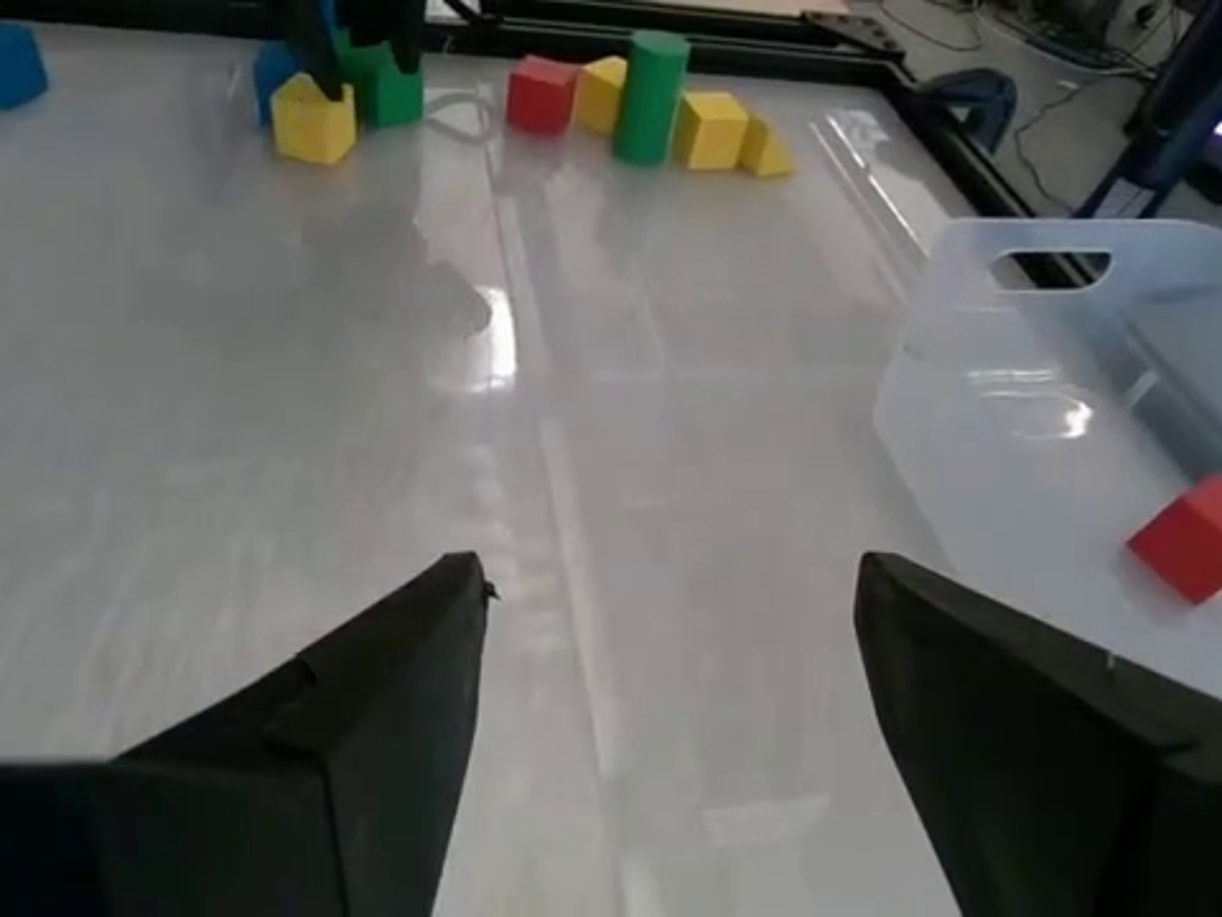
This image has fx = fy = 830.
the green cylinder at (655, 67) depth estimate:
428 mm
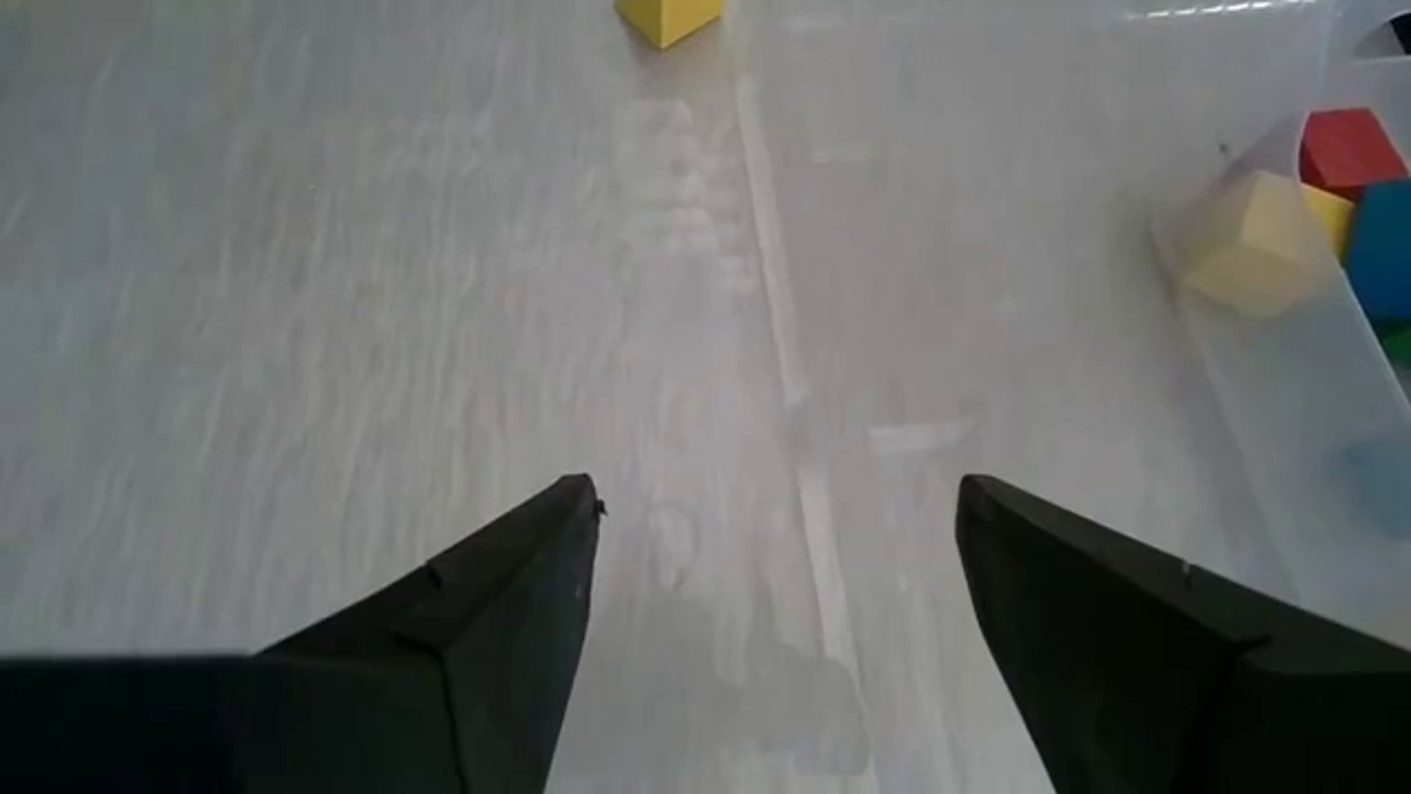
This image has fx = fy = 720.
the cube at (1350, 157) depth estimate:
227 mm
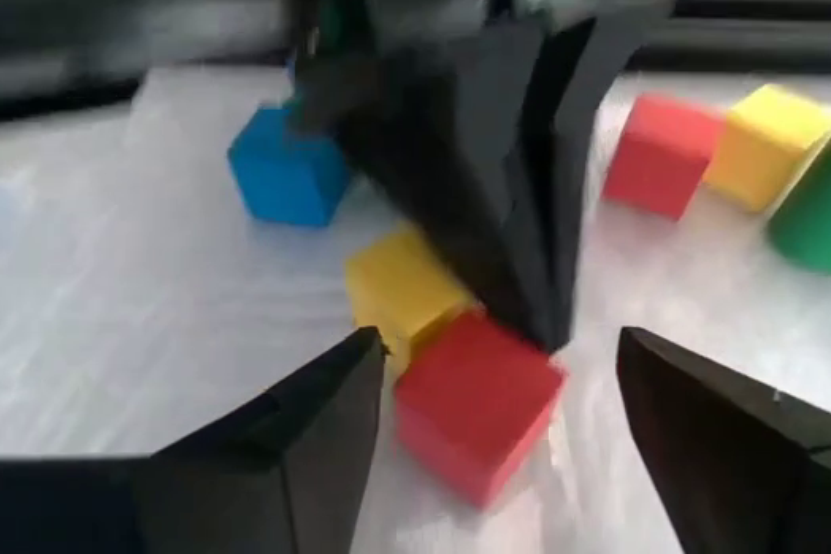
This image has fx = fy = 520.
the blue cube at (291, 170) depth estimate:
162 mm
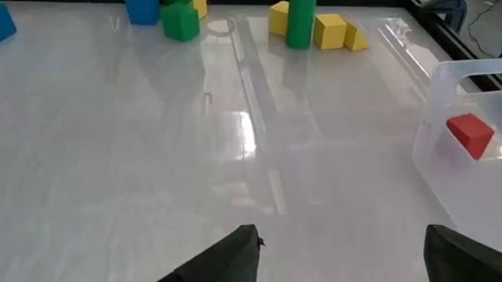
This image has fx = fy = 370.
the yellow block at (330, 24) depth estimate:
444 mm
